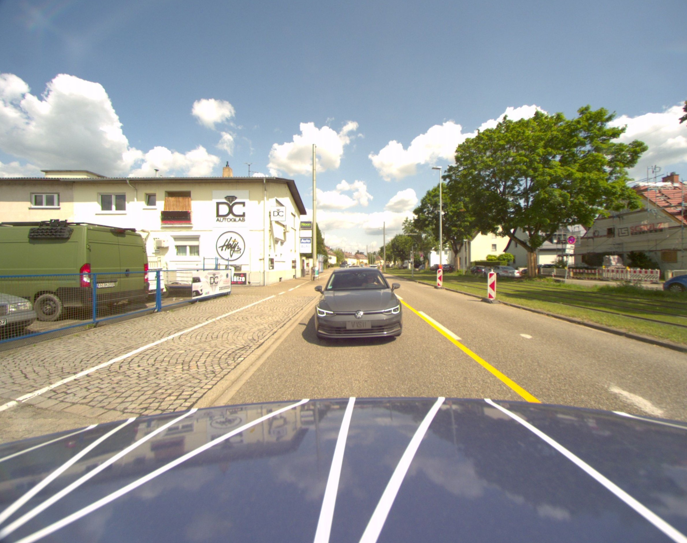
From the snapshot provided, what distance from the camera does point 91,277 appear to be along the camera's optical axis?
712cm

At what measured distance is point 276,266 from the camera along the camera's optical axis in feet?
64.8

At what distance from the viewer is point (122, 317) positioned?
325 inches

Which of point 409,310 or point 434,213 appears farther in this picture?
point 434,213

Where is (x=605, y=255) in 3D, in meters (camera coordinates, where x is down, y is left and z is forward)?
(-1.69, -28.52, 27.57)

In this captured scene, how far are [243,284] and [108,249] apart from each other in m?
10.7

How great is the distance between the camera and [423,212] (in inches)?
1554

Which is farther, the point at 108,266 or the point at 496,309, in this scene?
the point at 496,309

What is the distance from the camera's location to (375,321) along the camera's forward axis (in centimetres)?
476

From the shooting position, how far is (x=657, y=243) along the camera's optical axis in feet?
79.3

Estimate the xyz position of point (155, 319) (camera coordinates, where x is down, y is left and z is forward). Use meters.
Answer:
(1.41, 5.52, 8.02)

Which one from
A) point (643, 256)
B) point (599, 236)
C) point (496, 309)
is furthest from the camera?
point (599, 236)

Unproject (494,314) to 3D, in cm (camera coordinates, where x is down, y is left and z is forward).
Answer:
(137, -485, 832)

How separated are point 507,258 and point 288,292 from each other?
134 ft

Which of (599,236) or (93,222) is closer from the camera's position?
(93,222)

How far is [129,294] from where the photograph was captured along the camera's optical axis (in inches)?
326

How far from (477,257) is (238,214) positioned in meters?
55.2

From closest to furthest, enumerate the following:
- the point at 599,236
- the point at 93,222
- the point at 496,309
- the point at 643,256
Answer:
the point at 496,309 → the point at 93,222 → the point at 643,256 → the point at 599,236

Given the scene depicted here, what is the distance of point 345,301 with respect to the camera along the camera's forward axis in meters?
5.46

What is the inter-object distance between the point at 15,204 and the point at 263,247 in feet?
56.3

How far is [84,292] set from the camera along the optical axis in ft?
22.8

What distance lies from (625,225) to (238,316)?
3762 centimetres

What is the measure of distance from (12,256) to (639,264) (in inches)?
1590
